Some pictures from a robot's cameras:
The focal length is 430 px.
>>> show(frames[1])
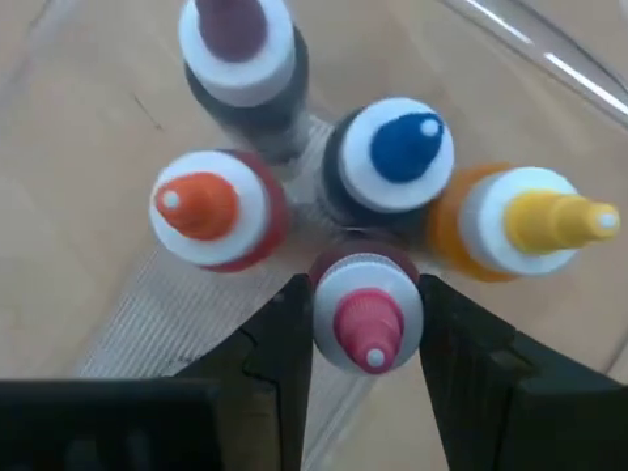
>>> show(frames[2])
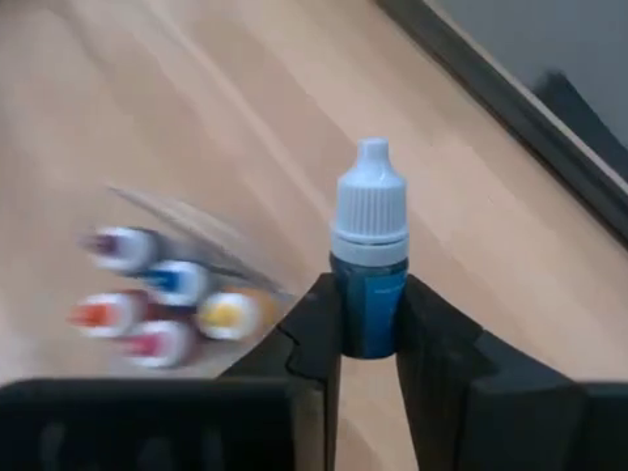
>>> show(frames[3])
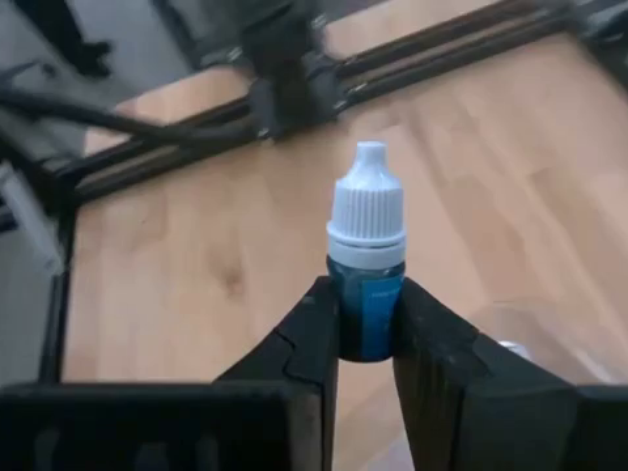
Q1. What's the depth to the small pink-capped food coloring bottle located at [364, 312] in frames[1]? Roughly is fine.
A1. roughly 0.09 m

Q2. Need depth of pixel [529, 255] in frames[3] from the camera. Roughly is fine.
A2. roughly 0.41 m

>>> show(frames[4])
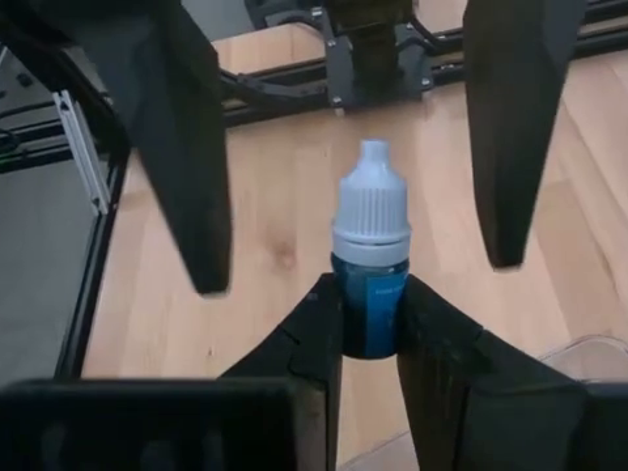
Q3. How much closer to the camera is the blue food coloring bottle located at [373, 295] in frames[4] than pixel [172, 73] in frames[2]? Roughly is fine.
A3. 0.30 m

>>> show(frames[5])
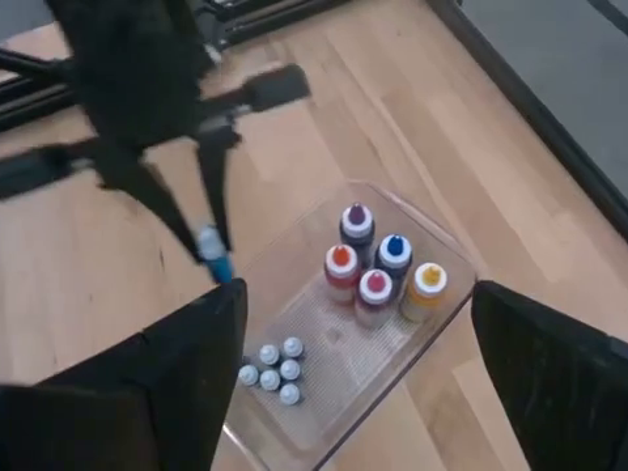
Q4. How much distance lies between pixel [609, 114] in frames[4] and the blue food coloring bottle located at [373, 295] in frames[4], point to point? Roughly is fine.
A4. roughly 0.48 m

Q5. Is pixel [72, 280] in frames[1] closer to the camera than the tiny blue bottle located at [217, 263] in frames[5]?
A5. yep

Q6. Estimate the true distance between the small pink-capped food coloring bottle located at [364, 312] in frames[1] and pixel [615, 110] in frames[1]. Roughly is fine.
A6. roughly 0.19 m

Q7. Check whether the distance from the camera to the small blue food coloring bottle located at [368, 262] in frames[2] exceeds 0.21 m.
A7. nope

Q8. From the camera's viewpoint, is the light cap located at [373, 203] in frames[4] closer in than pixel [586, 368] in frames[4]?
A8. yep

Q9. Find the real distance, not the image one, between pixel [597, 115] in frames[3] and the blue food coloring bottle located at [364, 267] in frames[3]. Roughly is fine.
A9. roughly 0.50 m

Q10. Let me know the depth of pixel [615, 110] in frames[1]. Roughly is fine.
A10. roughly 0.20 m

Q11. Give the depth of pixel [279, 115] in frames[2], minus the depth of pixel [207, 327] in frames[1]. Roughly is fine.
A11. 0.17 m

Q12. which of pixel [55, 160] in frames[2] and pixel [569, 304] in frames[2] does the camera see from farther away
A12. pixel [55, 160] in frames[2]

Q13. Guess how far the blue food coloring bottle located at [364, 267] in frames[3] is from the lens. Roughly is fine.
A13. roughly 0.09 m

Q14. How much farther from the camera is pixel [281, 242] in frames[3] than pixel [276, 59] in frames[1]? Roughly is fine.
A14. 0.40 m

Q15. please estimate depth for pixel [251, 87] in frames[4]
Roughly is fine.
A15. roughly 0.52 m

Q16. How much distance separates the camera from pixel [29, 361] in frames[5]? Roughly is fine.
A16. roughly 0.46 m

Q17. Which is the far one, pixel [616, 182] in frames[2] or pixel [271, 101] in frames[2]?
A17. pixel [271, 101] in frames[2]

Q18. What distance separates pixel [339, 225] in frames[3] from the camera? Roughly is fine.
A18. roughly 0.09 m

